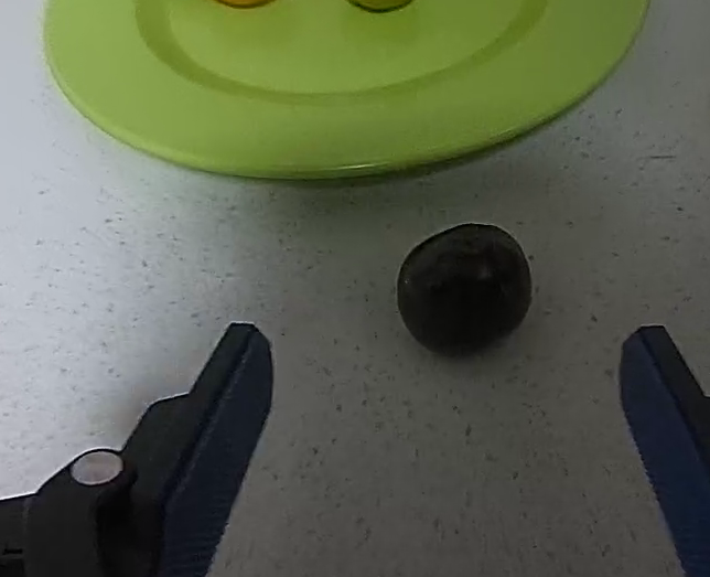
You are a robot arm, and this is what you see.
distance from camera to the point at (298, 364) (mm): 159
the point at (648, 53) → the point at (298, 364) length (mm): 153
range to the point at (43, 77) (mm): 222
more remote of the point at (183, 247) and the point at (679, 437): point at (183, 247)
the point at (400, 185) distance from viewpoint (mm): 183
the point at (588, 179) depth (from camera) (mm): 178
